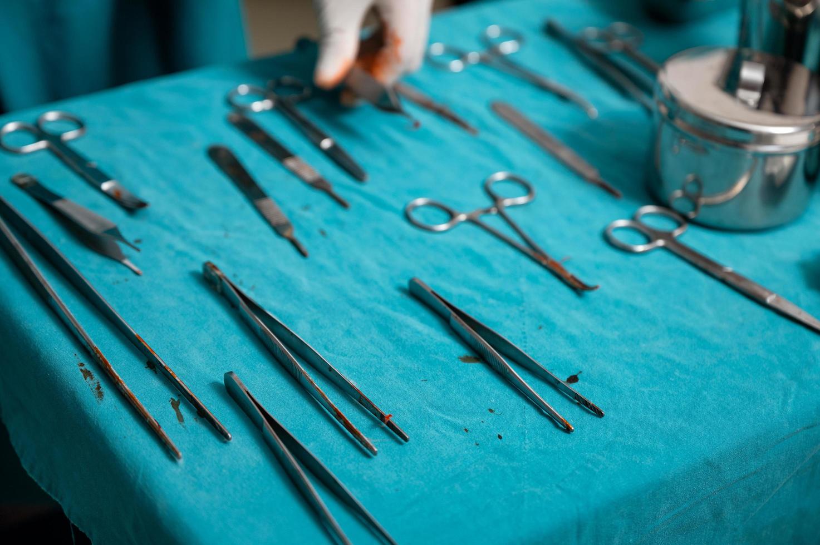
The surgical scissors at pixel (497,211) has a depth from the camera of 71 centimeters.
